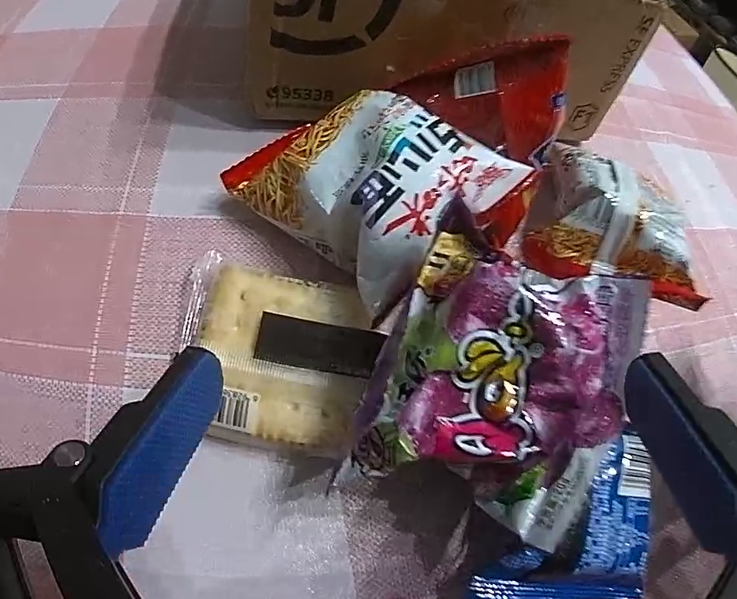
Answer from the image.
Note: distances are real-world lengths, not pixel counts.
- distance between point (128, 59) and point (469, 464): 0.28 meters
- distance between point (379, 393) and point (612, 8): 0.21 meters
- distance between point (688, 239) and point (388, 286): 0.21 meters
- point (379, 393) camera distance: 0.14 meters
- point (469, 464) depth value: 0.13 meters
